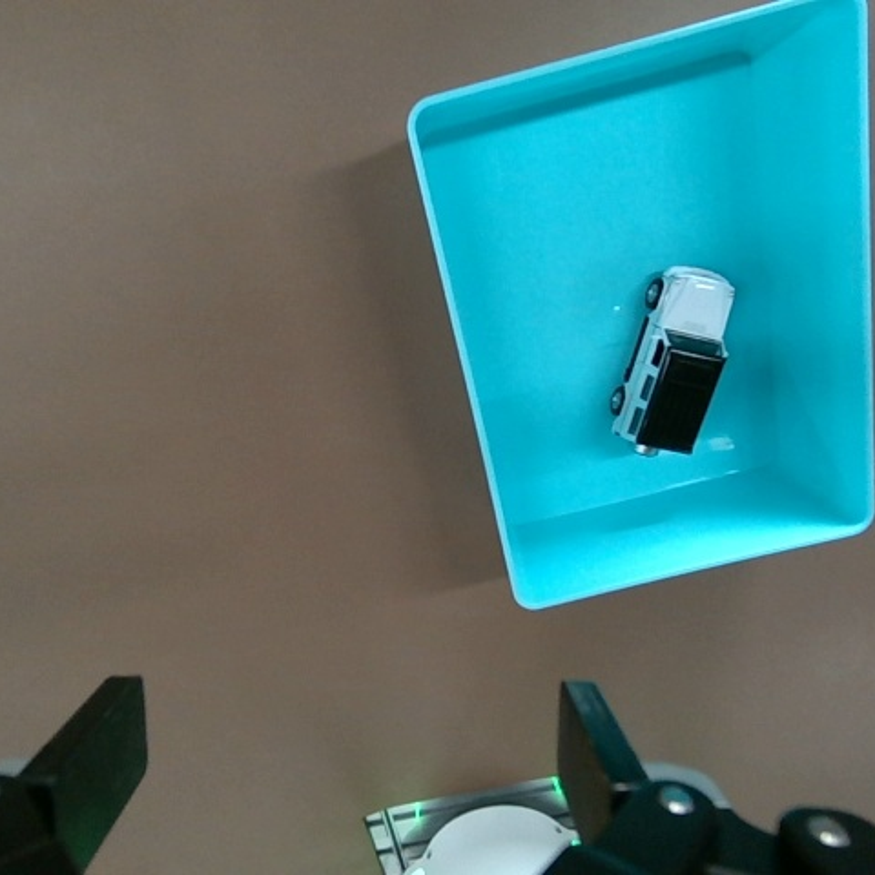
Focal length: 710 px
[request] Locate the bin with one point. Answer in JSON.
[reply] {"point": [547, 274]}
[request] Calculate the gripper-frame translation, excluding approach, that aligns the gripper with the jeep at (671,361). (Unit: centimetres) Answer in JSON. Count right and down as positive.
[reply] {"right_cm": 19.0, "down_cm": -7.6}
